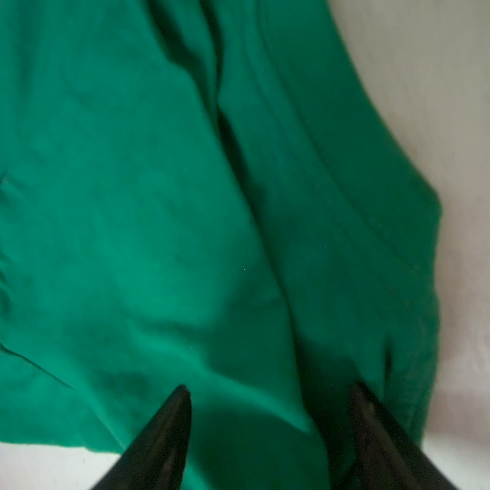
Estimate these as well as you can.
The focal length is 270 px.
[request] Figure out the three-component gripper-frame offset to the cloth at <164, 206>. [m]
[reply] 0.04 left, 0.05 up, 0.04 forward
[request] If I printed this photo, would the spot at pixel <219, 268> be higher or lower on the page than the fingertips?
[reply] higher
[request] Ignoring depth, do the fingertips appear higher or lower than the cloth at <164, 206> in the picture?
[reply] lower
